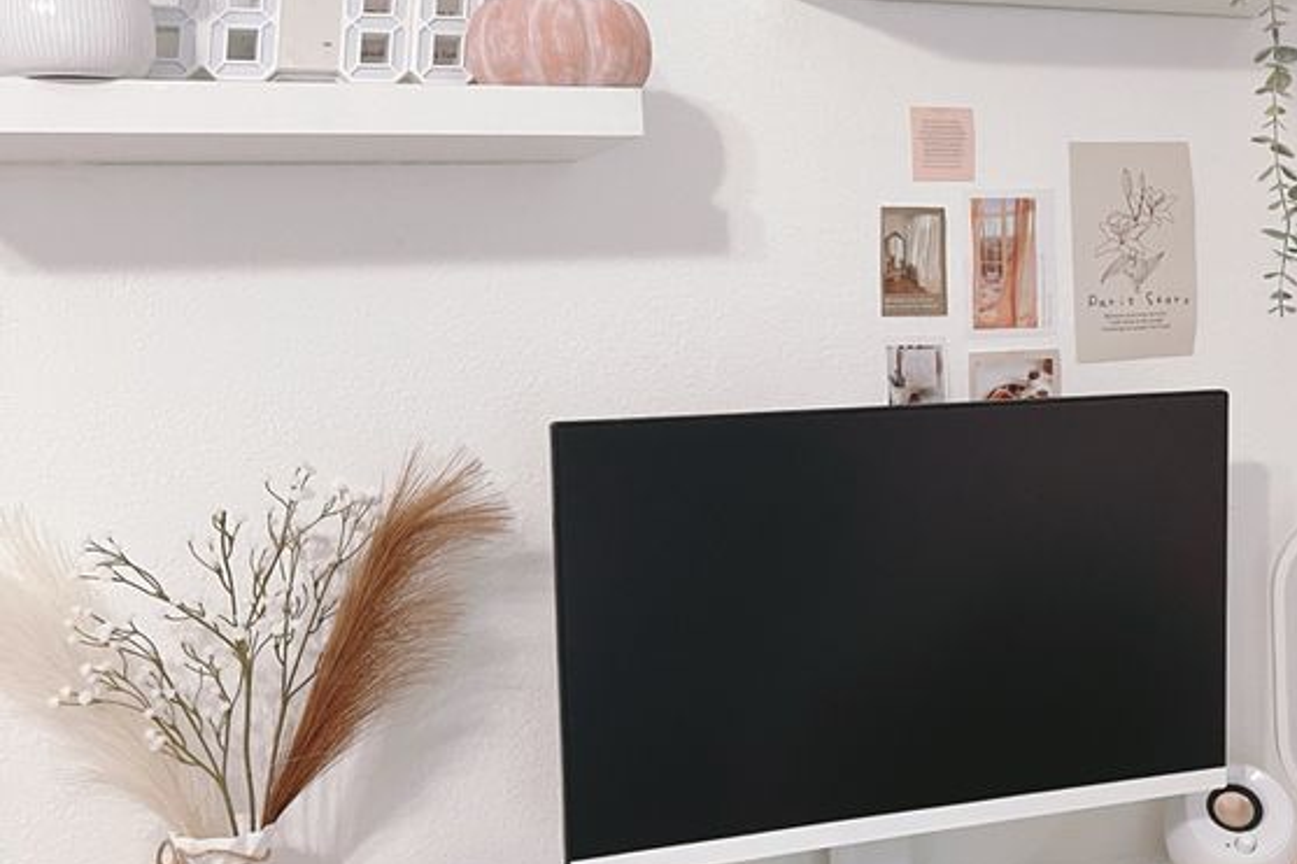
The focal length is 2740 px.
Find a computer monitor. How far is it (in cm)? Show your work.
Pixel: (888, 664)
Edges: (562, 762), (1223, 562)
Span in pixels = sqrt((1223 - 562)**2 + (762 - 562)**2) = 691 px
Physical span ~ 46.7 cm
Distance from the camera = focal length * physical span / span in pixels = 2740 * 46.7 / 691 = 185.2 cm
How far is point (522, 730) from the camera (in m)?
1.897
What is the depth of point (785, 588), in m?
1.808
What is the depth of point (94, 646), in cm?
171.4
